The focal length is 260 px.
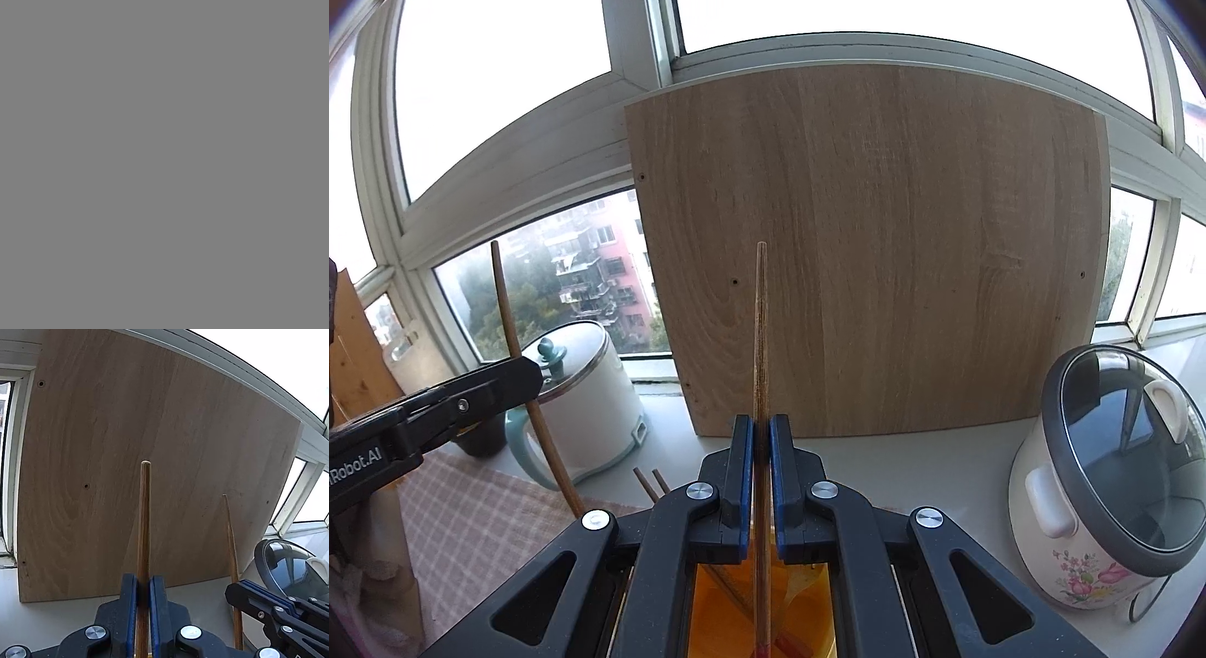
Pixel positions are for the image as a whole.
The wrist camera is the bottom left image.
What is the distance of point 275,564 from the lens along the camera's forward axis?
1.465ft

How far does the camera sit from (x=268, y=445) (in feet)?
1.582

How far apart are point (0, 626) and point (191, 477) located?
0.384 metres

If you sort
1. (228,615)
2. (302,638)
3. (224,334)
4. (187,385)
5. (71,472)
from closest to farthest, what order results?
(302,638), (71,472), (187,385), (224,334), (228,615)

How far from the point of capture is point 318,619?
0.149 metres

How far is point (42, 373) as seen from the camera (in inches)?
9.47

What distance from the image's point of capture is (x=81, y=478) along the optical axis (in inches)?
12.47

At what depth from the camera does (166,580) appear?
19.21 inches

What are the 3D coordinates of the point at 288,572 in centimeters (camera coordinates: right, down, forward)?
(24.2, 14.4, 43.4)

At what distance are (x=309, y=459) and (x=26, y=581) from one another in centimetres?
88.3

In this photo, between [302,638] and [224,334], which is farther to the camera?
[224,334]

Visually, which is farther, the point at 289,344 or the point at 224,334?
the point at 289,344

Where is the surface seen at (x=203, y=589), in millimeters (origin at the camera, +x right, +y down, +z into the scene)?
(89, 210, 536)

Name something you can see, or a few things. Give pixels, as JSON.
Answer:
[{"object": "wooden chopstick", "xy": [144, 521]}]

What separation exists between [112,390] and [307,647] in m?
0.312

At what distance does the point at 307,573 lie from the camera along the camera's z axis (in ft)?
1.418

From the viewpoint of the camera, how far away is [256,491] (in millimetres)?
516

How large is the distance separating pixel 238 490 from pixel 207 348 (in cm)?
27.7
